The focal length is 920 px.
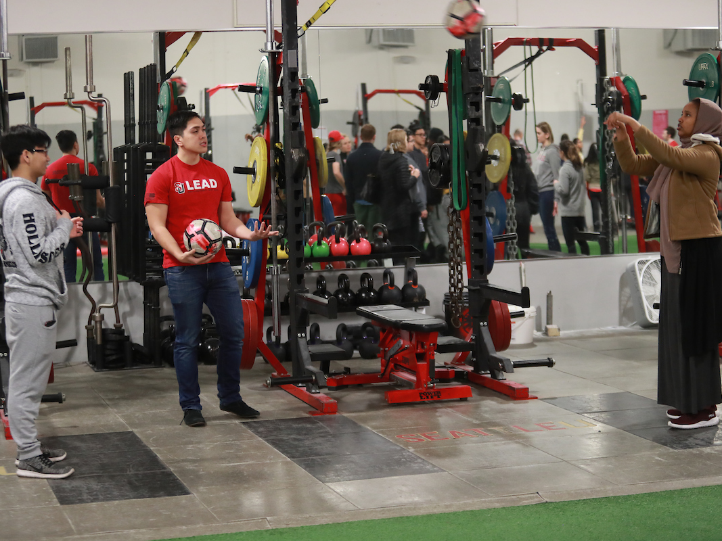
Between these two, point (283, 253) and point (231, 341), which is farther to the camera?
point (283, 253)

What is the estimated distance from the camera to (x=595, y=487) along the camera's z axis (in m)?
3.74

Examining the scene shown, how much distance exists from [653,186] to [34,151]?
2.98 m

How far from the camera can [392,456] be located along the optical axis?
4266 millimetres

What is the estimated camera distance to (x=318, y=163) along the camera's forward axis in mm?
6598

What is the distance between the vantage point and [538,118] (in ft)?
26.5

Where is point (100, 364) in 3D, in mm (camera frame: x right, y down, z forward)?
(-1866, 671, 6605)

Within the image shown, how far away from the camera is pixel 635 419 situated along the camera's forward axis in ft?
16.1

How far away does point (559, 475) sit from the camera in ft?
12.9

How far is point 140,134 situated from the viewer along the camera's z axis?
6851 millimetres

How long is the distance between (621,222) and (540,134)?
1090 mm

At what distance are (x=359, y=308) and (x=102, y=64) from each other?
2808 mm

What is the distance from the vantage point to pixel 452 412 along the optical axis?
5.13 m

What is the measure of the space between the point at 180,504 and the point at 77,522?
40 centimetres

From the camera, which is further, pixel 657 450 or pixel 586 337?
pixel 586 337

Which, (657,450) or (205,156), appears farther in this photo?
(205,156)

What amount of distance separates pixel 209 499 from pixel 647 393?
2.98 m

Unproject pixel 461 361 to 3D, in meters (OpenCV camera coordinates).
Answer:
(0.67, 0.60, 6.13)

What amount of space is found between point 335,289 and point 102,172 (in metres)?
1.99

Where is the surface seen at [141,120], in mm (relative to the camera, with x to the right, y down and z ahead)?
(-1612, -1107, 6777)

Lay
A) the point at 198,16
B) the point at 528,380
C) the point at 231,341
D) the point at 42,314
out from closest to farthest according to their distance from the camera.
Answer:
the point at 42,314 → the point at 231,341 → the point at 528,380 → the point at 198,16

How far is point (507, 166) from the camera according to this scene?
20.1ft

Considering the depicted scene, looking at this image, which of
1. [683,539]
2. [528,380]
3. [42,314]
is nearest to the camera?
[683,539]
